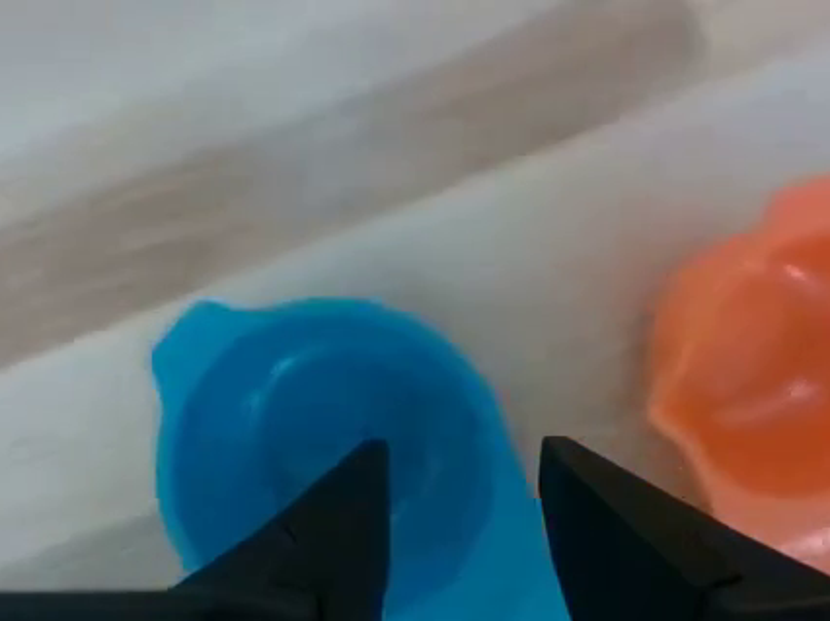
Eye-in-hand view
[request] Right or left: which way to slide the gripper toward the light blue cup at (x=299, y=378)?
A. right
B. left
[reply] B
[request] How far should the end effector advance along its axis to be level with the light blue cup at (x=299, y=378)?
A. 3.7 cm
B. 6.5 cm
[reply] A
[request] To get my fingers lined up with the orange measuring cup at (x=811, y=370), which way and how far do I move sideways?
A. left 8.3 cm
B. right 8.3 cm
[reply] B
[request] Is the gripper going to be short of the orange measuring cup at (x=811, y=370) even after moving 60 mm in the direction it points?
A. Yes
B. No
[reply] B
